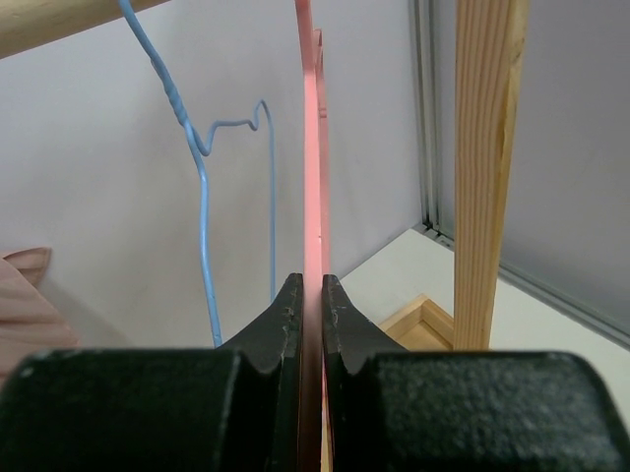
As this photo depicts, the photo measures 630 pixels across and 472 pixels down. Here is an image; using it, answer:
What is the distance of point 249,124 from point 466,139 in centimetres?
29.0

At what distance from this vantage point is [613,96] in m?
0.45

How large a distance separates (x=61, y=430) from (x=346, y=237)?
69.6 centimetres

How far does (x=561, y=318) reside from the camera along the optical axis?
594 mm

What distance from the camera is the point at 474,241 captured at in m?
0.38

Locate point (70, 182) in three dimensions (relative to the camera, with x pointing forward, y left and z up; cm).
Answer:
(40.8, 26.5, 5.6)

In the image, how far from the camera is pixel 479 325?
46.0cm

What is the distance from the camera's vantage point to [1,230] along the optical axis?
1.278 ft

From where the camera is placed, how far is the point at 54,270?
43.6cm

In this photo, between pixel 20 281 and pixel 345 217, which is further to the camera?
pixel 345 217

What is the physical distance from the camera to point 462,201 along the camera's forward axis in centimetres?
36.2

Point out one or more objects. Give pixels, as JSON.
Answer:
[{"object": "hanger", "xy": [313, 156]}]

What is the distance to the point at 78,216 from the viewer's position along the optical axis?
1.402 ft

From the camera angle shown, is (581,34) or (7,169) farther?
(581,34)

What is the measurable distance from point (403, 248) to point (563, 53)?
0.42 m

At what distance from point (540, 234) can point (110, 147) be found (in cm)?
64.9

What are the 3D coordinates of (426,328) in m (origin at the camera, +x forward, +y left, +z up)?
(0.623, -0.178, -0.153)

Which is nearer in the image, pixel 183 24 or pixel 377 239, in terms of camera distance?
pixel 183 24
